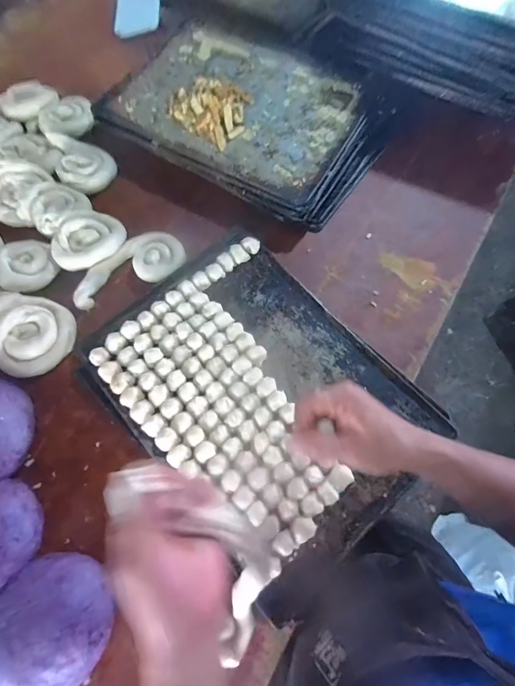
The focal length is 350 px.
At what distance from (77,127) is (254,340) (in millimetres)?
591

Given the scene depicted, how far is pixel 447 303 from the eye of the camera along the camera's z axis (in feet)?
1.883

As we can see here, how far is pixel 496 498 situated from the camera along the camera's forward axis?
0.320 m

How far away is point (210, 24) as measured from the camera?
725mm

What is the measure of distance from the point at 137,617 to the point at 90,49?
111.9 cm

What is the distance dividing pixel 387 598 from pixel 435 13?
0.876 m

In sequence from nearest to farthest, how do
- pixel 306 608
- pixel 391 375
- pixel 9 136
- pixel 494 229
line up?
pixel 306 608, pixel 391 375, pixel 9 136, pixel 494 229

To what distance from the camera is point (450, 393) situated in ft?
4.284

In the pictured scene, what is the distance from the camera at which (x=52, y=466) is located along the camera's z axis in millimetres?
485

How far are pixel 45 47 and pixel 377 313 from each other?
99.5 cm

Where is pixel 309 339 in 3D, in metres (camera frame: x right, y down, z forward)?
(0.078, -0.005, 0.533)

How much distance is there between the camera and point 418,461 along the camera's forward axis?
1.017 ft

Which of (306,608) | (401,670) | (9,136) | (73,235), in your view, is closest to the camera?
(401,670)

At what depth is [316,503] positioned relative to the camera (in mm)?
433

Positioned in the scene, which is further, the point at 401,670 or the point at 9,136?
the point at 9,136

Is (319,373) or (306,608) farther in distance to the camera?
(319,373)

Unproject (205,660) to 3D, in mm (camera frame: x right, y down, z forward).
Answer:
(-39, 235, 261)

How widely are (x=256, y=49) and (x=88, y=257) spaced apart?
53.9cm

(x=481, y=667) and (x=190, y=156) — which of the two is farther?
(x=190, y=156)

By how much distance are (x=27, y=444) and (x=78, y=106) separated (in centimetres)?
65.5

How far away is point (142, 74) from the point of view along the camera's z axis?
2.242 feet

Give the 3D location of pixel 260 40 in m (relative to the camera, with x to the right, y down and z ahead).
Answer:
(0.005, -0.634, 0.738)

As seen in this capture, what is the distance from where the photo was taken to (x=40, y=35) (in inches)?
33.37
